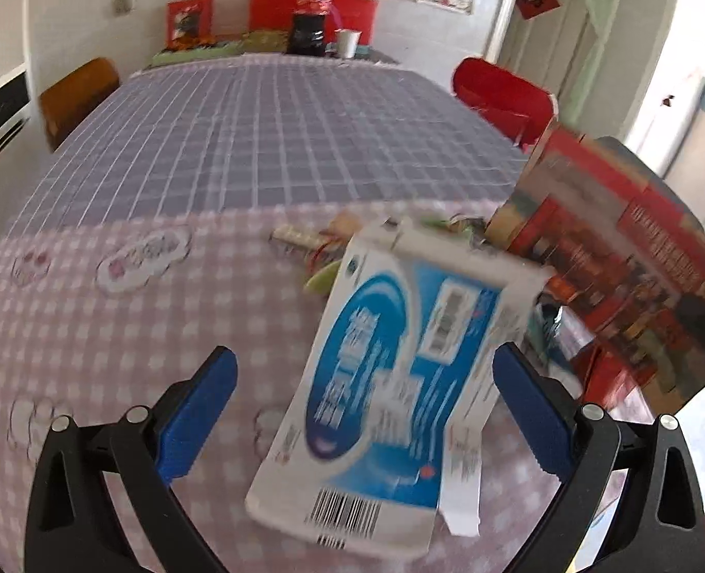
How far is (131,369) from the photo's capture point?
0.167 metres

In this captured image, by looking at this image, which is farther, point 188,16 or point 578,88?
point 578,88

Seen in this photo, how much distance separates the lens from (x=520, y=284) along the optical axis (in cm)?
17.2

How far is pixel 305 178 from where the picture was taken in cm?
32.2

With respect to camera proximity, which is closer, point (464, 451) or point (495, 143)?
point (464, 451)

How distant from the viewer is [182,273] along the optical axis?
222 mm

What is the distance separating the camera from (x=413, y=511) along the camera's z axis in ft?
0.472

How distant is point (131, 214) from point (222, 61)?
25.00 inches

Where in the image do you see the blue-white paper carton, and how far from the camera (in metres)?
[389,378], 0.188 metres

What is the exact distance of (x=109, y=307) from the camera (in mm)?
190

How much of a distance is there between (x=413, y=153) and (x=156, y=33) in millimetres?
1122

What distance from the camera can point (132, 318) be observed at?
0.190 metres

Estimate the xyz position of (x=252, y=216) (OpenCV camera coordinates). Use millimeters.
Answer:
(-91, -62, 273)

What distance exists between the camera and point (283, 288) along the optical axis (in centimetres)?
23.0

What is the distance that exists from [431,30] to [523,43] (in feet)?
3.950

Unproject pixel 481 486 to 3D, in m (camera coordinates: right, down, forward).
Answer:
(0.076, 0.124, 0.154)

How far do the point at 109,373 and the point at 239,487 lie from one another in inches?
4.47

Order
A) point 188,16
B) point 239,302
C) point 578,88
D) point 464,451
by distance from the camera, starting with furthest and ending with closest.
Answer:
point 578,88 → point 188,16 → point 239,302 → point 464,451
